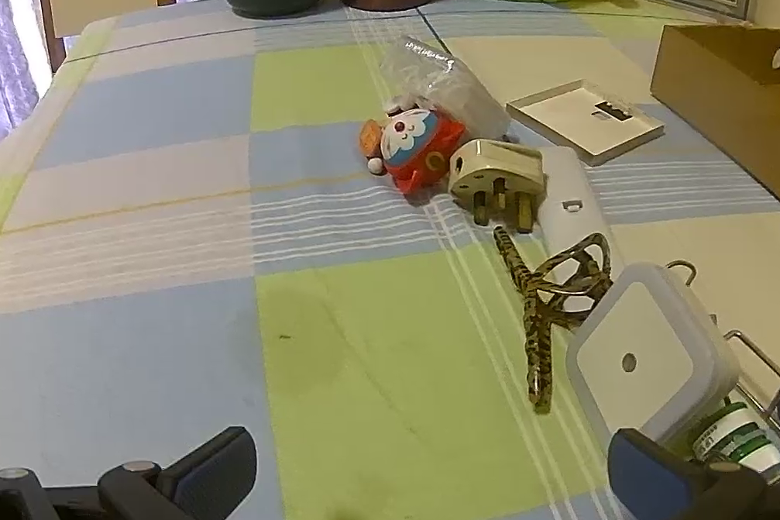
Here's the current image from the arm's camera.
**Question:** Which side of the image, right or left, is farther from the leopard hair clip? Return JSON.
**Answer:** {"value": "left"}

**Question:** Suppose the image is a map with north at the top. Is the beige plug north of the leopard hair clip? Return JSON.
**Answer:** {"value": "yes"}

